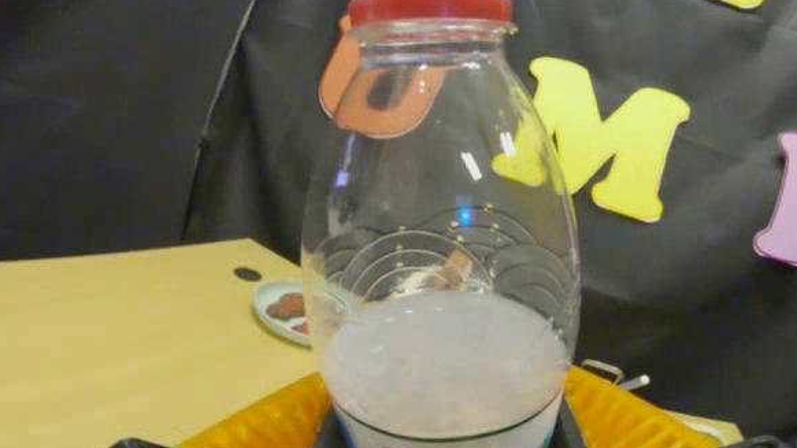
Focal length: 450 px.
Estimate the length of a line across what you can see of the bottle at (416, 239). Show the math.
True size ≈ 5.9 cm
Endpoints: (303, 250), (575, 225)
Size in pixels = √((575 - 303)² + (250 - 225)²) = 273 px
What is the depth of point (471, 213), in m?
0.08
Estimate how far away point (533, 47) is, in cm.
91.6
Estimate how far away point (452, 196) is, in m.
0.08
